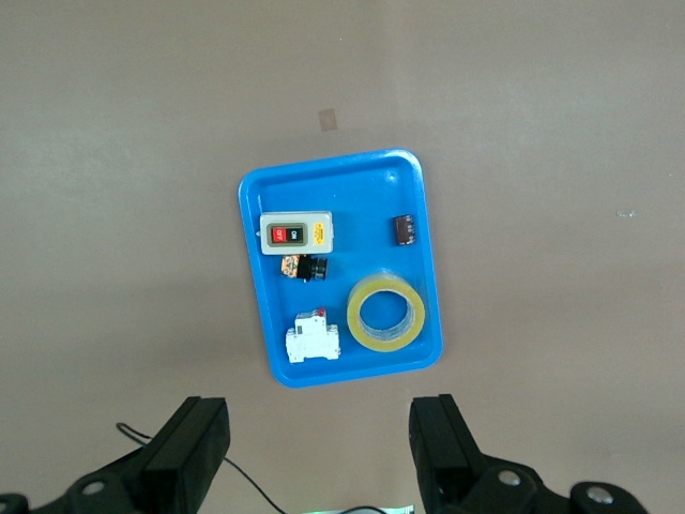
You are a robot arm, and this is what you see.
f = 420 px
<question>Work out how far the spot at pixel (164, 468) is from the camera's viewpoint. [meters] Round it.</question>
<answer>It's roughly 0.14 meters from the lens.</answer>
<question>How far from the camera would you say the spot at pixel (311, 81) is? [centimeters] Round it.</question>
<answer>59 centimeters from the camera.</answer>
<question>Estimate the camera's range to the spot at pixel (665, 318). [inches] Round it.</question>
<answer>26 inches, roughly.</answer>
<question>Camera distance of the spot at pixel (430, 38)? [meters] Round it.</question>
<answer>Depth: 0.58 meters.</answer>
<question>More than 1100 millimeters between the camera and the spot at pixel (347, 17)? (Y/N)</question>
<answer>N</answer>
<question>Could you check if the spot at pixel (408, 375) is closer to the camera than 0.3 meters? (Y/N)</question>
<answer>N</answer>
